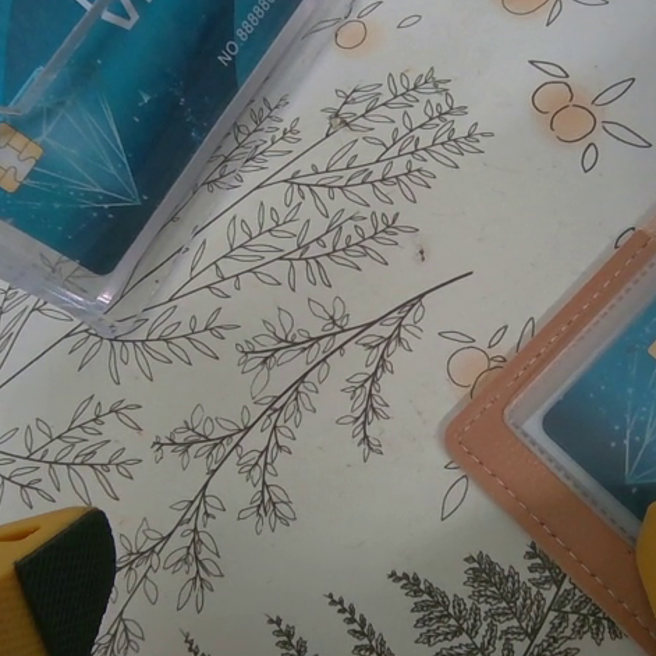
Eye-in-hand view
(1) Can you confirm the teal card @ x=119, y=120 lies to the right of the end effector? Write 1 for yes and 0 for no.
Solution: 0
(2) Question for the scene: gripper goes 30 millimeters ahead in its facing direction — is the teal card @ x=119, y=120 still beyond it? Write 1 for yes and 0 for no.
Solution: 1
